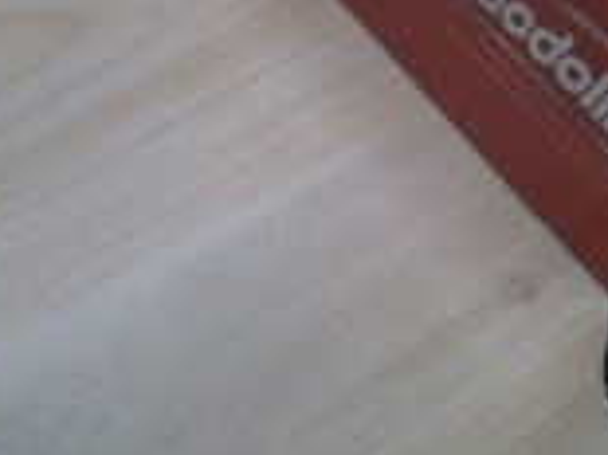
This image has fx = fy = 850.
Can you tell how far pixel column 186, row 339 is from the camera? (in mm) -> ~140 mm
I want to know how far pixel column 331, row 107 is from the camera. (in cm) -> ~16.8 cm
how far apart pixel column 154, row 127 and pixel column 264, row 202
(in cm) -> ~2.5 cm
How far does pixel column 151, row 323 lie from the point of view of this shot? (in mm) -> ~140 mm
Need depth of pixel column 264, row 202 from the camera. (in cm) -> ~15.5 cm
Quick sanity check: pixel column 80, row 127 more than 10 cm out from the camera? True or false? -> True
